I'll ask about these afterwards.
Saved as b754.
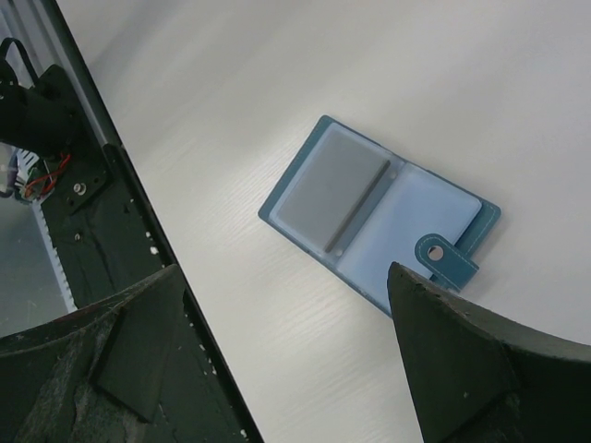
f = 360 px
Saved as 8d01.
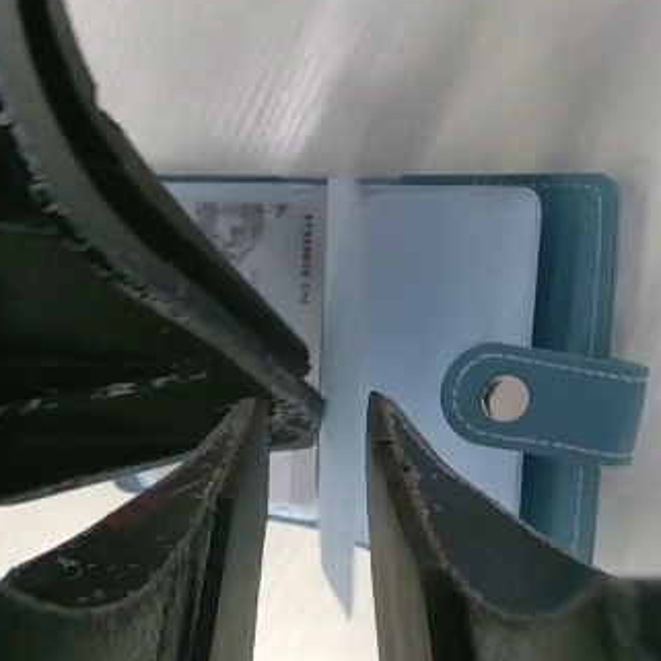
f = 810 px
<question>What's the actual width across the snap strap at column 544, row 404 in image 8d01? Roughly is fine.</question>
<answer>about 2 cm</answer>
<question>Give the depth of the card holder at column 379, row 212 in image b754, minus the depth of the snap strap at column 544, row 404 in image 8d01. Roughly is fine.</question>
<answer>10 cm</answer>
